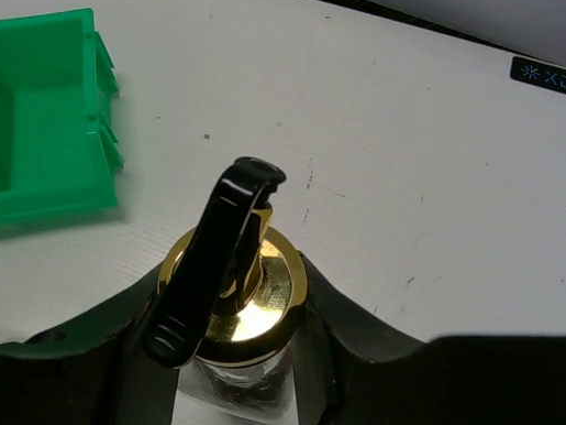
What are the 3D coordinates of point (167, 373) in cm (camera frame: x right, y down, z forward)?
(-2.8, 3.9, 10.3)

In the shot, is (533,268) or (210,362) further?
(533,268)

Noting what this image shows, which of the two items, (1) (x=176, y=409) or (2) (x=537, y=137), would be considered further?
(2) (x=537, y=137)

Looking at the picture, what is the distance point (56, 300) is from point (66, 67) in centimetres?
22.7

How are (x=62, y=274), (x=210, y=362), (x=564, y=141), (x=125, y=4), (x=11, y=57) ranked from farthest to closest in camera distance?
(x=125, y=4)
(x=564, y=141)
(x=11, y=57)
(x=62, y=274)
(x=210, y=362)

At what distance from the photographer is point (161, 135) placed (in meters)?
0.425

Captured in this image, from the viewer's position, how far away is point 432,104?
45.3 cm

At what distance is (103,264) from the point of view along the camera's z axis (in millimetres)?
371

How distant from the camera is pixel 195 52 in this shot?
46.8 cm

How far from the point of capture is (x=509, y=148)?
1.432 ft

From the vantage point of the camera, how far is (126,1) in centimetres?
49.3

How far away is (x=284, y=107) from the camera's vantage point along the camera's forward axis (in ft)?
1.456

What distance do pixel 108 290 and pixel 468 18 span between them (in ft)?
1.563

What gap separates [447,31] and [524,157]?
0.181 meters

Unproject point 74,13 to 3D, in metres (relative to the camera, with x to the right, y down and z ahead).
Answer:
(-0.191, -0.182, 0.380)

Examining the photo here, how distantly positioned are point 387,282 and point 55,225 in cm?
30.3

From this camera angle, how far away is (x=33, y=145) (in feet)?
1.350

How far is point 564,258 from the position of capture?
39.3 cm

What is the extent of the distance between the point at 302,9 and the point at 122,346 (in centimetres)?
50.0

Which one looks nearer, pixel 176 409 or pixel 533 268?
pixel 176 409

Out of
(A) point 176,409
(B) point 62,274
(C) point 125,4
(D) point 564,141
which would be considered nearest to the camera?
(A) point 176,409

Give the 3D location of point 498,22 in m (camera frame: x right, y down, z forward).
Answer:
(0.237, -0.209, 0.484)

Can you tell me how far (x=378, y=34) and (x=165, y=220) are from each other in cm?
31.3
